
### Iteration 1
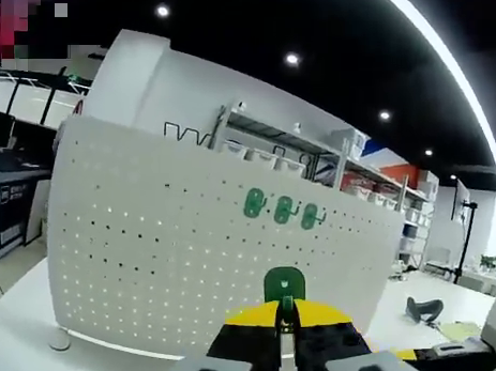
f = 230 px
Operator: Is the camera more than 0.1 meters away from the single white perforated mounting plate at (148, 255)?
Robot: Yes

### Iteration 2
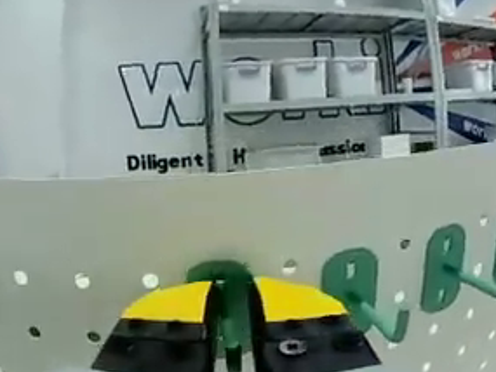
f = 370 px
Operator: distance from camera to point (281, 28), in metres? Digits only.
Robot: 2.34
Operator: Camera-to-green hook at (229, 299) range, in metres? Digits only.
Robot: 0.12
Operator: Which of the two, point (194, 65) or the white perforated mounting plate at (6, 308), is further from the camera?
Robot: point (194, 65)
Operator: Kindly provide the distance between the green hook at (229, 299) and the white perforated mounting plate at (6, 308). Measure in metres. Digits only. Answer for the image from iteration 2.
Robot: 0.09
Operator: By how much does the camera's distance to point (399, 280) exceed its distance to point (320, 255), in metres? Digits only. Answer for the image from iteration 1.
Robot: 0.74
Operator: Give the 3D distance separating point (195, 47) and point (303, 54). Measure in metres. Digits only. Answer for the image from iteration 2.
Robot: 0.81
